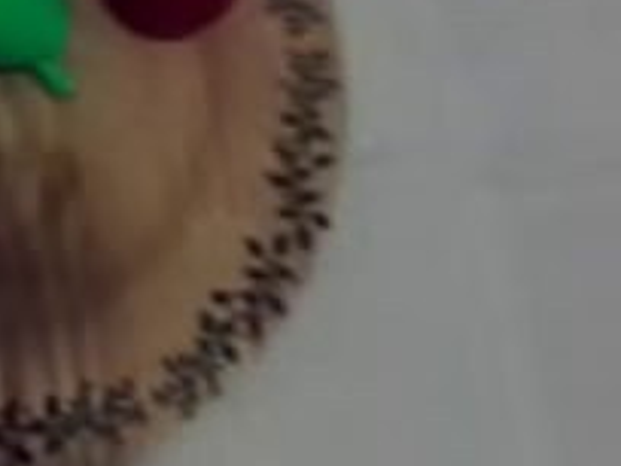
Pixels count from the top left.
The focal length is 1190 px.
Could you check if point column 165, row 455 is closer to the camera than 9 inches?
A: No B: Yes
A
Could you check if point column 439, row 162 is closer to the camera than 8 inches?
A: No B: Yes
A
Could you check if point column 196, row 123 is closer to the camera than 9 inches?
A: No B: Yes
A
